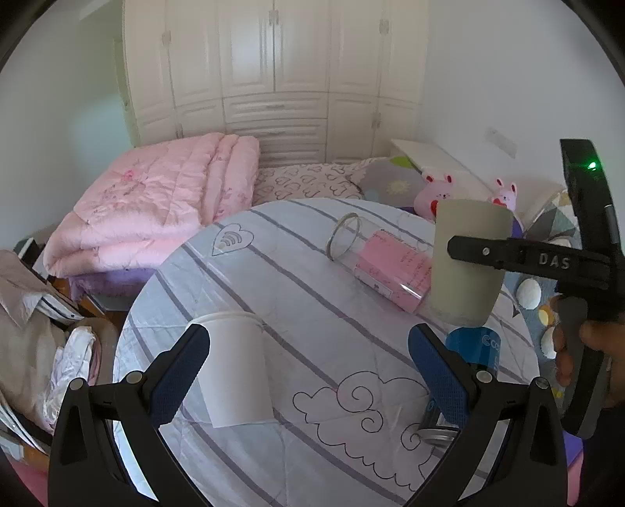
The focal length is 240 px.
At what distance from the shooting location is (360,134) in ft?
5.697

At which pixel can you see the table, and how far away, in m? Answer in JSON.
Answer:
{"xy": [313, 312], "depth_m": 0.262}

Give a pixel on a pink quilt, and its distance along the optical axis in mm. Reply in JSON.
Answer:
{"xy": [156, 207], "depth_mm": 709}

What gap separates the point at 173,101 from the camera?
1341 mm

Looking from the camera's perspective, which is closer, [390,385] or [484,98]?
[390,385]

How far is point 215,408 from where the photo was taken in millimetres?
148

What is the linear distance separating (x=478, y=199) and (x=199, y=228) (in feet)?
4.005

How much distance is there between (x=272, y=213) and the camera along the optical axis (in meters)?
0.387

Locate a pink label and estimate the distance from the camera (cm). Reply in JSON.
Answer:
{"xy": [381, 259], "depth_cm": 24.8}

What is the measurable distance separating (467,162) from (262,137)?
4.872 feet

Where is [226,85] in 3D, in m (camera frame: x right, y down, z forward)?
(-0.588, -1.244, 1.353)

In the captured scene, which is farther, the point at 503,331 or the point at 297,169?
the point at 297,169

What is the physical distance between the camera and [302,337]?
240 mm

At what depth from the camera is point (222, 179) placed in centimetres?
92.9

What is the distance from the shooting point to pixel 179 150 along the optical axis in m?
1.061

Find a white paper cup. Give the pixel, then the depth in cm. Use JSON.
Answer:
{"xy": [236, 367], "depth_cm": 16.6}

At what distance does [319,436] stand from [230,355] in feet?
0.355

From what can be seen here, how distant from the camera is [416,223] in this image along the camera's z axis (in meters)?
0.381

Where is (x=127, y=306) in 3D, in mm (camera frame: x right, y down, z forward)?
(-870, 241, 914)

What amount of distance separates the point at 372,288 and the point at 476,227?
15.8 centimetres

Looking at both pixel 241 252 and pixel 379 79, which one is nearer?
pixel 241 252
